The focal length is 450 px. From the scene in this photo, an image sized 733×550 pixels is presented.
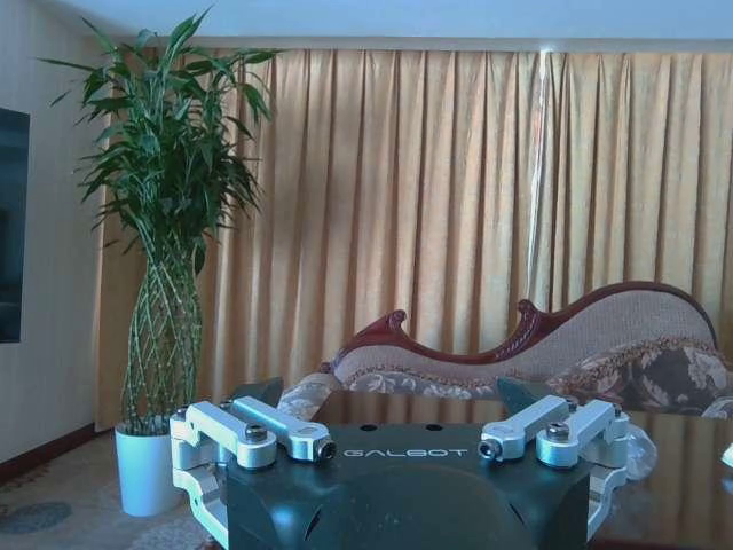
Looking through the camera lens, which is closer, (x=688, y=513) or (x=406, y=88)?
(x=688, y=513)

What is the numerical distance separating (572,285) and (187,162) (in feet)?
6.822

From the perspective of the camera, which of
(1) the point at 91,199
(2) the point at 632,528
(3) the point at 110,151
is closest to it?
(2) the point at 632,528

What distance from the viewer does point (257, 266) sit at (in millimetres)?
2618

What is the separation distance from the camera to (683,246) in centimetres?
246.0

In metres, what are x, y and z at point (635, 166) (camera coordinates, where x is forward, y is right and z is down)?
(2.511, 1.493, -0.638)

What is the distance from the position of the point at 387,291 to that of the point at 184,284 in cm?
109.8

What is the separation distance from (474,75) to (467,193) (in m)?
0.677

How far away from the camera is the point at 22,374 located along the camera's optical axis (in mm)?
2177

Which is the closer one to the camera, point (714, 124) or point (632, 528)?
point (632, 528)

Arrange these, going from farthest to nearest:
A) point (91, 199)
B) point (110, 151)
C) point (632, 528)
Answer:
point (91, 199), point (110, 151), point (632, 528)

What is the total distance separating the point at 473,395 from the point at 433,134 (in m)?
1.526

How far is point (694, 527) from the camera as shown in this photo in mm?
430

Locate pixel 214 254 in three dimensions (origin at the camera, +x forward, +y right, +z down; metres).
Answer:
(2.633, -0.899, -0.150)

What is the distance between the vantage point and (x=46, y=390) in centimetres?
232.2

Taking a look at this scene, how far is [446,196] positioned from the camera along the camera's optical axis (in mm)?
2540

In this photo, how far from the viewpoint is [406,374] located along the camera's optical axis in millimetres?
1794

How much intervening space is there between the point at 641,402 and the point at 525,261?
40.65 inches

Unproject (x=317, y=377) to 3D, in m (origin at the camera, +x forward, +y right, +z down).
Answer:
(1.943, -0.219, 0.417)

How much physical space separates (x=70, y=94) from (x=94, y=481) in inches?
77.76

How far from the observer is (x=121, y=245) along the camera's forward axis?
2.637 meters

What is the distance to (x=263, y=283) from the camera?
2.623 metres
